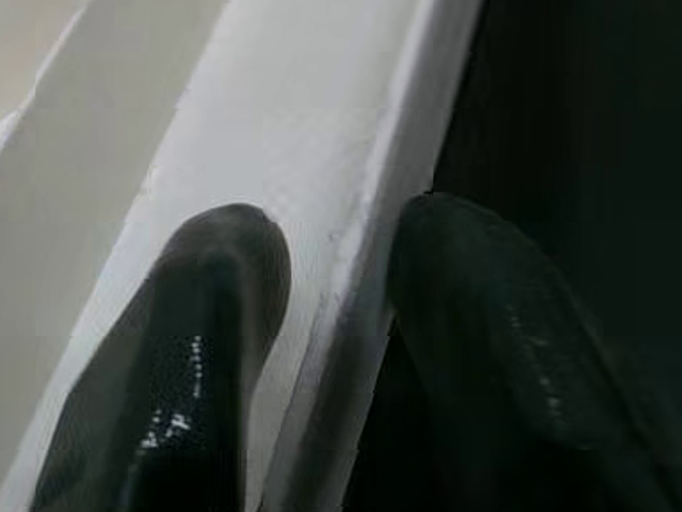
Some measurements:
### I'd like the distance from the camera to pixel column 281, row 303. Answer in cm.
about 9.4 cm

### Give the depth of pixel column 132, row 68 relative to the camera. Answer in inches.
about 5.1 in

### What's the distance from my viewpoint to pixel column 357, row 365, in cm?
about 9.8 cm

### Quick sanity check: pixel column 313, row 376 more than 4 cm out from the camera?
yes

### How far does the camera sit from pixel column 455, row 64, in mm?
about 137 mm

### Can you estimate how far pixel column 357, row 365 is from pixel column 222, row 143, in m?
about 0.061 m

